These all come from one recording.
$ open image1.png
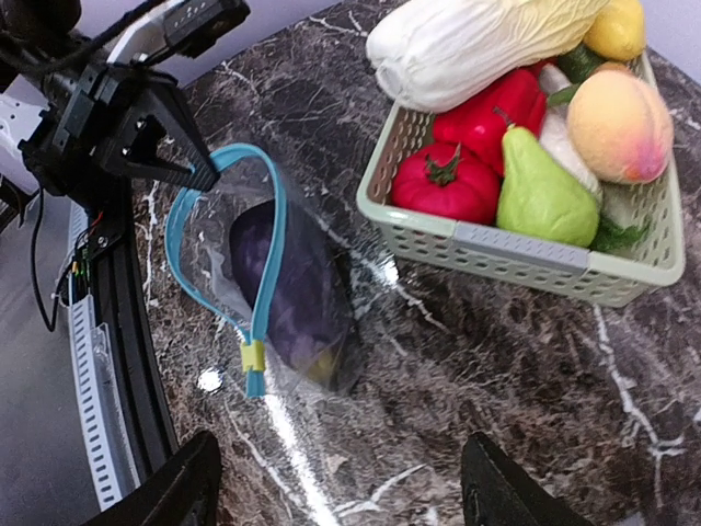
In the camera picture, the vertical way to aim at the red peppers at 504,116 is up.
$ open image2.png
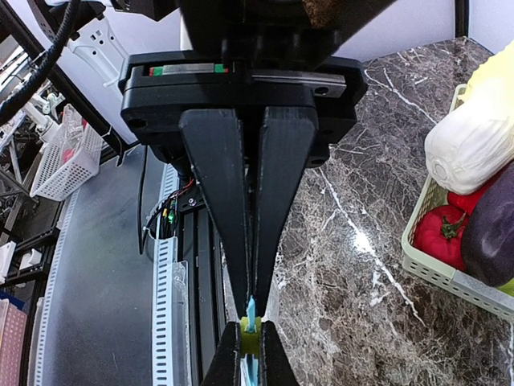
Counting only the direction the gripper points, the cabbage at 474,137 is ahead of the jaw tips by 0.13 m.
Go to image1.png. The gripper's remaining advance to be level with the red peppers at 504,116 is 0.18 m.
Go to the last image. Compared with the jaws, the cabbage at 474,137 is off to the right.
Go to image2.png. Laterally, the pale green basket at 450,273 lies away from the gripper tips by 0.18 m right.
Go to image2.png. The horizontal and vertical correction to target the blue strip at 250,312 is 0.00 m right and 0.01 m up.
